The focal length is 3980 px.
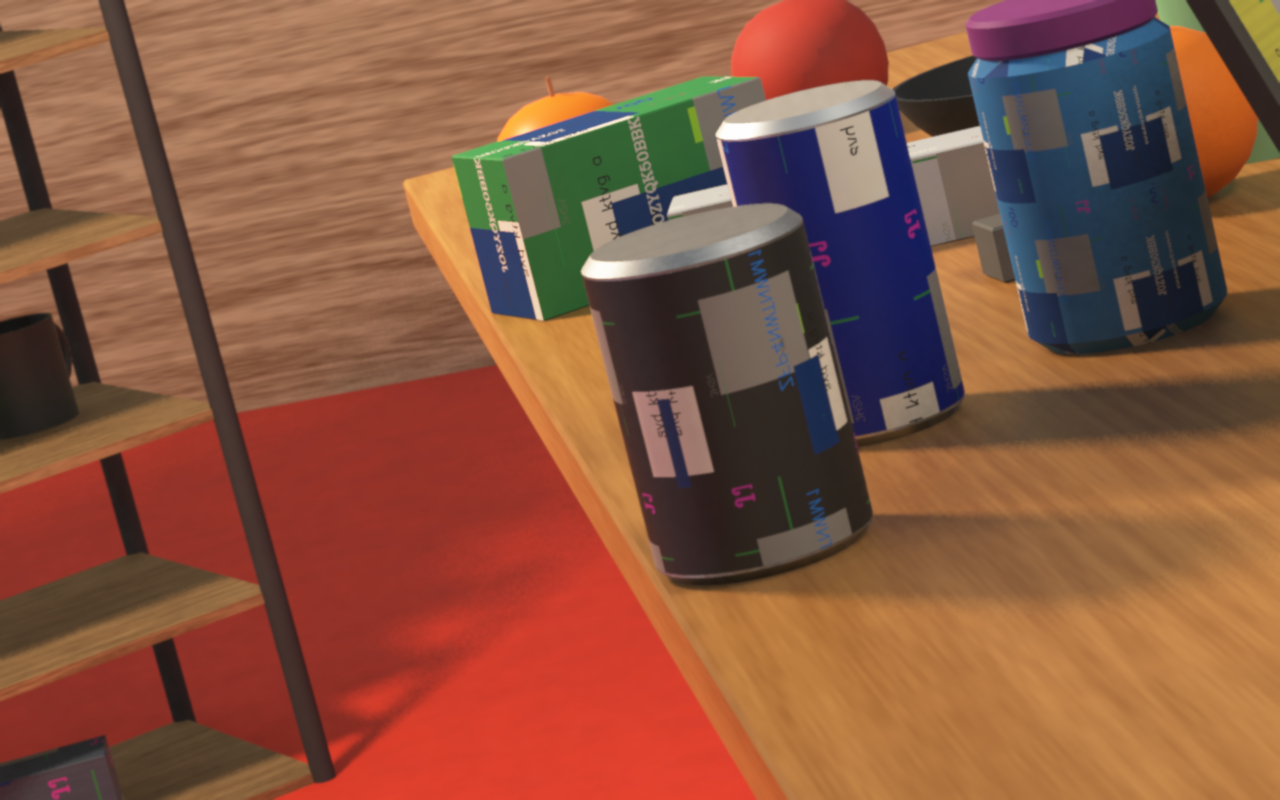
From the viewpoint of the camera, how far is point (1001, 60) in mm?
1465

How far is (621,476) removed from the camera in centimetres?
147.5

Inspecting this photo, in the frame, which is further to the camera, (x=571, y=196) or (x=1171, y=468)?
(x=571, y=196)

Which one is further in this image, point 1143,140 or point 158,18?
point 158,18

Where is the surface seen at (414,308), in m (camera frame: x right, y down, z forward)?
(-0.282, -0.114, 4.975)

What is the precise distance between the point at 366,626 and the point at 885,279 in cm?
247.2

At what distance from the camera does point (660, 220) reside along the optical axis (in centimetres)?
183.7

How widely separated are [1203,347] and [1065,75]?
0.111 m

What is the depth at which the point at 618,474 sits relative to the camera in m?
1.479

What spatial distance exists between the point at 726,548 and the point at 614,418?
0.988 feet

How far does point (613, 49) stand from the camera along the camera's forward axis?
4816 millimetres

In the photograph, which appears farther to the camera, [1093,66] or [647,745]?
[647,745]

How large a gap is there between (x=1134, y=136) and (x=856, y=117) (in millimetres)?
118

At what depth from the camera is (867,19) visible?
6.910ft

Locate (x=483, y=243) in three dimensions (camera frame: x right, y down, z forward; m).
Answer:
(-0.073, -0.073, 1.848)

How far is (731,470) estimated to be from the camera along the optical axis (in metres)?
1.273

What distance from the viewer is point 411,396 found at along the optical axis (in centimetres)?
490.2
